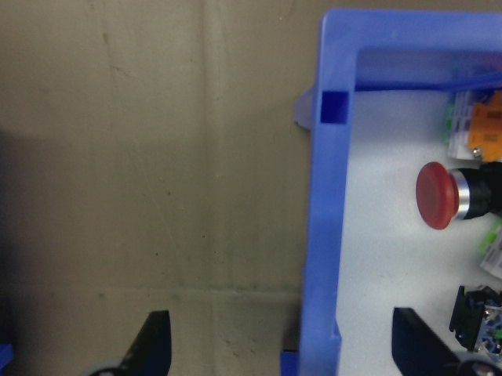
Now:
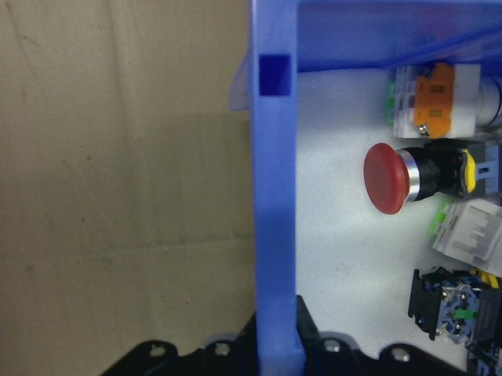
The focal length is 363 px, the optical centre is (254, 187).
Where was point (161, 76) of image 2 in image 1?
[250, 114]
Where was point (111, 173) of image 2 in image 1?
[189, 210]
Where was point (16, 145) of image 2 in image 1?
[101, 175]
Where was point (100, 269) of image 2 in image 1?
[168, 305]
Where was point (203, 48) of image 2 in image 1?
[297, 86]
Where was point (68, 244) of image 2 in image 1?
[140, 276]
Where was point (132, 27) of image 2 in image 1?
[225, 61]
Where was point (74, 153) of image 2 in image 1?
[154, 187]
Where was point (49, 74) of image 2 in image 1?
[138, 106]
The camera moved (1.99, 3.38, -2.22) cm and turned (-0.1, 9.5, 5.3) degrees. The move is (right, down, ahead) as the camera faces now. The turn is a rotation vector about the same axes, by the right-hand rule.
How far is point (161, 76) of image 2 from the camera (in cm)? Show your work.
Same point in image 1: (250, 114)
Lens distortion: small
Corrected for the turn = (250, 114) rotated by (0.1, -9.5, -5.3) degrees = (182, 116)
Shift in y = 116 - 76 = 40 px
Pixels from centre = 116 - 187 = -71 px
Depth = (focal length · move down - pixels from centre · move ahead) / shift = (363 · 3.38 - (-71) · (-2.22)) / 40 = (1226.94 - 157.62) / 40 = 1069.32 / 40 = 26.7 cm
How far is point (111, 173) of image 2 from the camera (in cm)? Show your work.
Same point in image 1: (189, 210)
Lens distortion: small
Corrected for the turn = (189, 210) rotated by (0.1, -9.5, -5.3) degrees = (127, 219)
Shift in y = 219 - 173 = 46 px
Pixels from centre = 219 - 187 = 32 px
Depth = (focal length · move down - pixels from centre · move ahead) / shift = (363 · 3.38 - 32 · (-2.22)) / 46 = (1226.94 - (-71.04)) / 46 = 1297.98 / 46 = 28.2 cm
